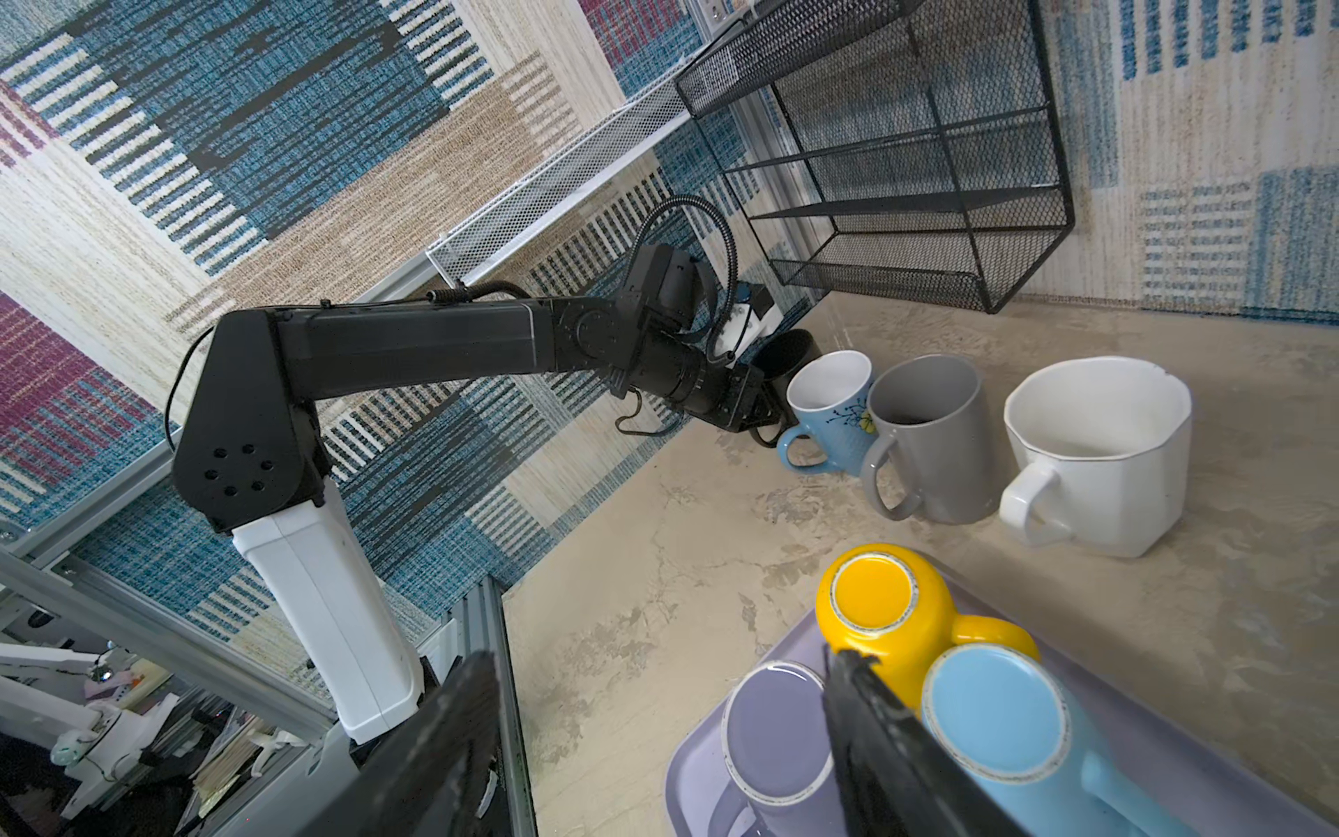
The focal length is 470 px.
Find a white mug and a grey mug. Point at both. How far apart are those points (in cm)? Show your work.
White mug: at (1095, 413), depth ~ 31.5 cm
Grey mug: at (927, 399), depth ~ 40.2 cm
Difference across the image ~ 6.4 cm
Depth difference = 40.2 - 31.5 = 8.7 cm
Total distance = sqrt(difference across the image**2 + depth difference**2) = sqrt(6.4**2 + 8.7**2) = 10.8 cm
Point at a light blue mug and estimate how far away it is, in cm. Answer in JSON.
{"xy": [825, 423], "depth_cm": 43.7}
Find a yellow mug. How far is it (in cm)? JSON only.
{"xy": [890, 614], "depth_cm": 27.6}
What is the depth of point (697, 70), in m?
0.572
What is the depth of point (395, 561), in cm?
69.0
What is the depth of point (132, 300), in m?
0.504
